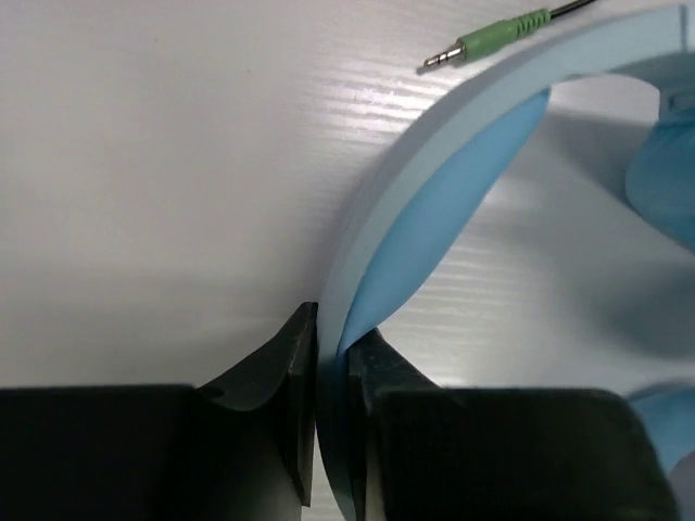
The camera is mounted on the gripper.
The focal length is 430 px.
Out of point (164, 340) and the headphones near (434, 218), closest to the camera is the headphones near (434, 218).
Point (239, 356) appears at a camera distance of one hundred fifty-one millimetres.
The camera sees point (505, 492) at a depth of twenty-eight millimetres.
